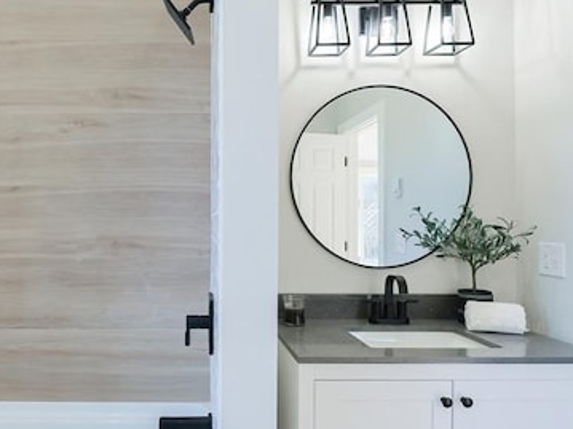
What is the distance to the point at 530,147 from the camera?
7.64 feet

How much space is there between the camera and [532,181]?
7.60 feet

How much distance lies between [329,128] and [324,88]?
16cm

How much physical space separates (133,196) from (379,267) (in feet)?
3.41

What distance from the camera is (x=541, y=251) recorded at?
2.24 meters

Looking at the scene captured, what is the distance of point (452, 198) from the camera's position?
2382 millimetres

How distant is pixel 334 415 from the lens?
1.65 m

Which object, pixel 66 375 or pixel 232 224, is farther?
pixel 66 375

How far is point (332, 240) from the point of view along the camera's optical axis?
230 centimetres

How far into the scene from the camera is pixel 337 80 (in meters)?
2.31

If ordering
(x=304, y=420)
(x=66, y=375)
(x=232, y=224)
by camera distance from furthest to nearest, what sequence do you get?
(x=66, y=375) → (x=304, y=420) → (x=232, y=224)

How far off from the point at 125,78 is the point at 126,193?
457 millimetres

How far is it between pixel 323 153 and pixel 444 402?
3.43 ft

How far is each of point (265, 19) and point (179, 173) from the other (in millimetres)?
1140

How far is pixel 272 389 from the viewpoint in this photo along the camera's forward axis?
1.14 m

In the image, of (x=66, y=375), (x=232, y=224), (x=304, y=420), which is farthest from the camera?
(x=66, y=375)

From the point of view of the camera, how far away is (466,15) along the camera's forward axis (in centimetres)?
235

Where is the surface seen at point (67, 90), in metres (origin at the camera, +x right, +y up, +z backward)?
(-0.87, 0.50, -2.09)

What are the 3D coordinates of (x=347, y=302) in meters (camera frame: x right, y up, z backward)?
(0.24, -0.36, -2.29)

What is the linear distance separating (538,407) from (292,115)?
132 cm

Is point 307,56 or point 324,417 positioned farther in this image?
point 307,56

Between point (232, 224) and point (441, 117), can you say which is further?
point (441, 117)

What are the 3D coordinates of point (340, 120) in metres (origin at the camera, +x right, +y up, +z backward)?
(0.21, 0.38, -2.31)
